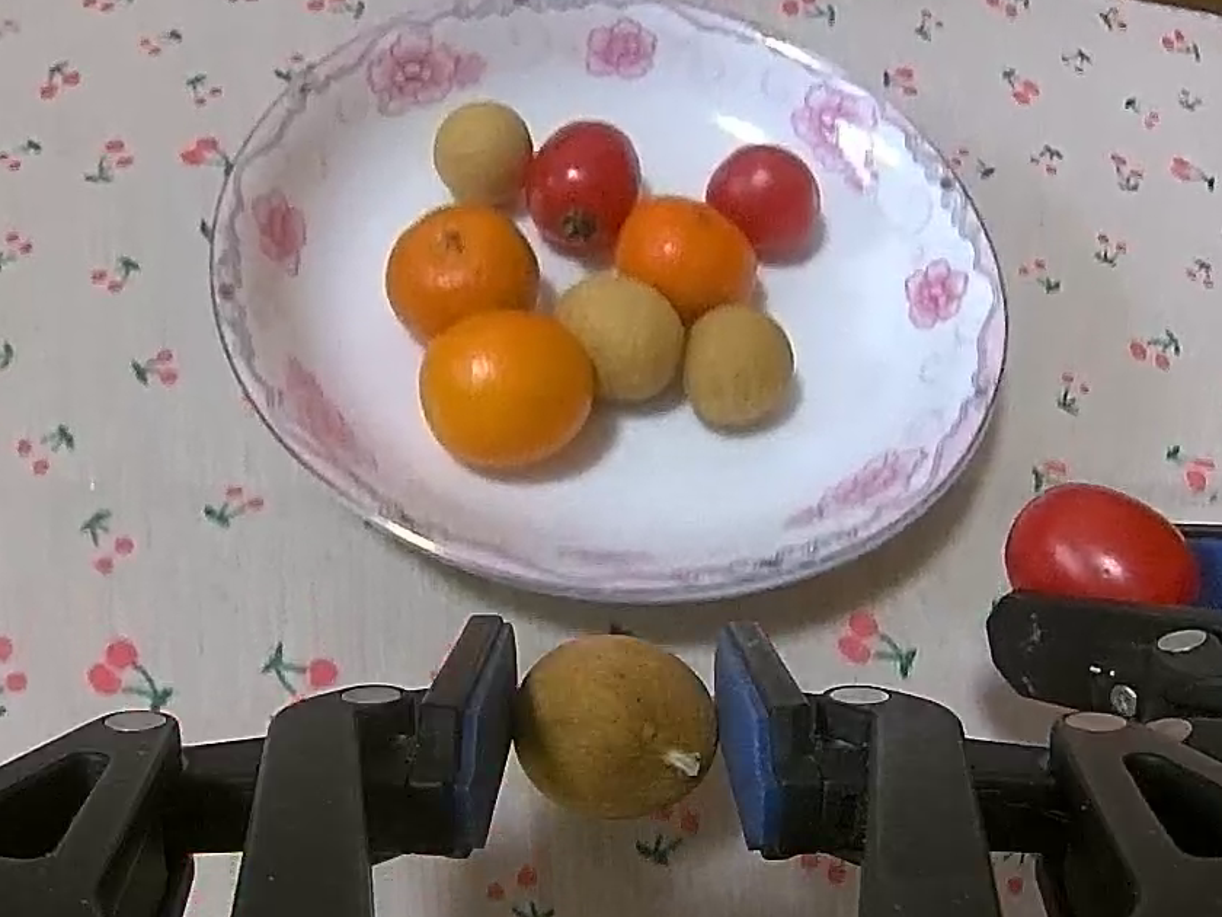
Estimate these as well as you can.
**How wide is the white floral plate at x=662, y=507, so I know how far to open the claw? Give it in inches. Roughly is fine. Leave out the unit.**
7

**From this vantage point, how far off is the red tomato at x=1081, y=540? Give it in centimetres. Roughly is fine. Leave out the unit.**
17

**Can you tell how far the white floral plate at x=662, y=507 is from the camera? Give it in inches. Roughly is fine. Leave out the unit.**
9

